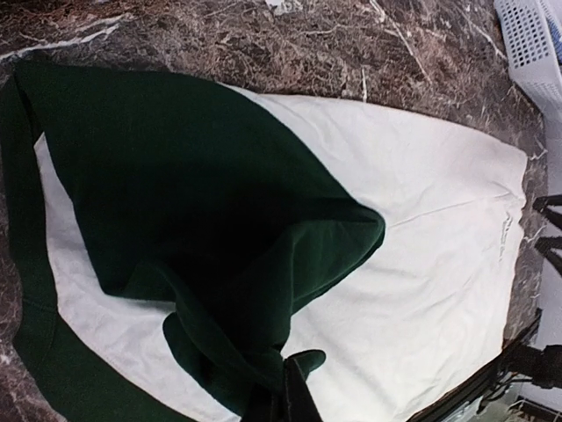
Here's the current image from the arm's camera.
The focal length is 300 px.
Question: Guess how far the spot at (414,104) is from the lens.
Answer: Estimated at 27 cm.

